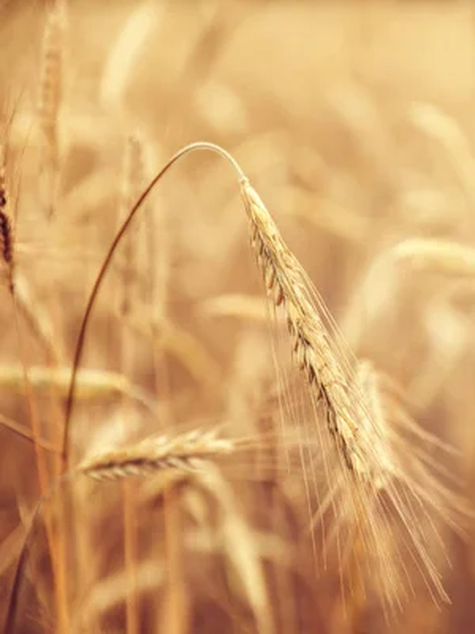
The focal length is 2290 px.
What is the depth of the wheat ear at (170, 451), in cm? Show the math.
Opposite edges: (73, 470), (246, 445)
Physical size ≈ 5.8 cm
Size in pixels = √((246 − 73)² + (470 − 445)²) = 175 px
Distance = focal length × physical size ÷ size in pixels = 2290 × 5.8 ÷ 175 = 75.9 cm
